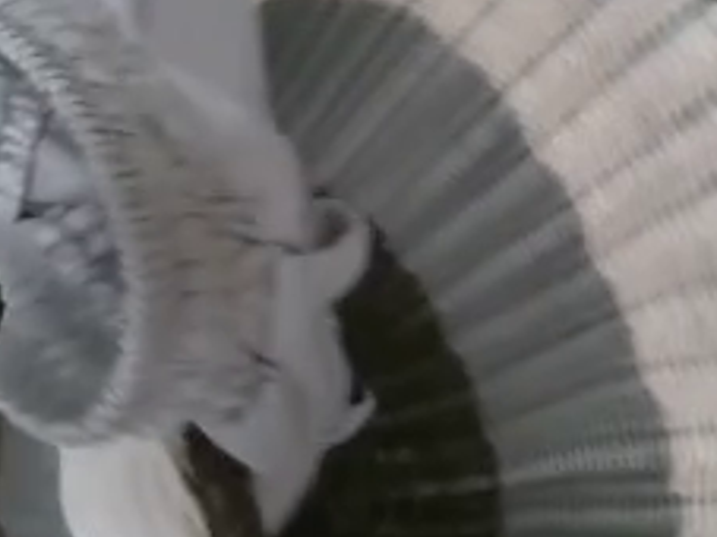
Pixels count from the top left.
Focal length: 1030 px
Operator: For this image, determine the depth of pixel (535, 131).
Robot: 55.4 cm
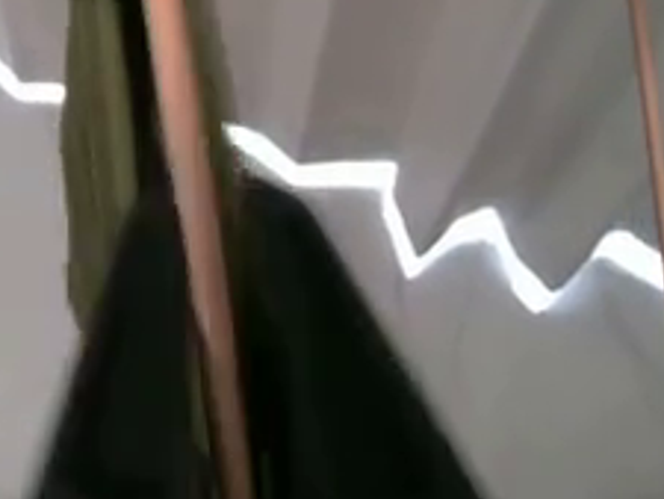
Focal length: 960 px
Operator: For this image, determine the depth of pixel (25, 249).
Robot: 119.2 cm
